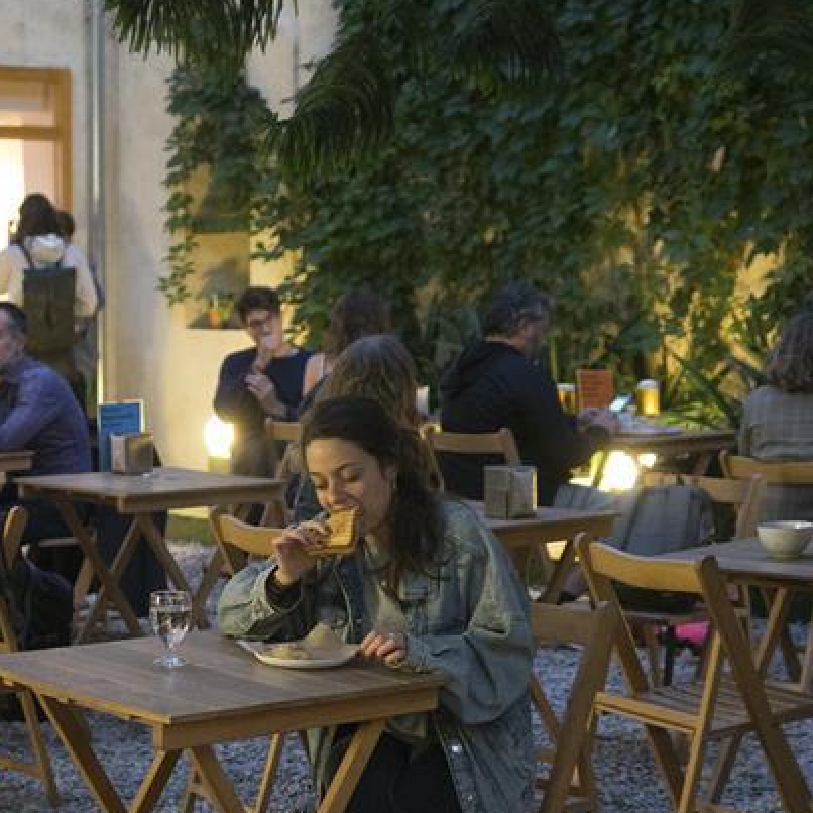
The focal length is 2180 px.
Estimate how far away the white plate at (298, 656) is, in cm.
385.1
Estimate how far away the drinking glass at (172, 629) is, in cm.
391.2
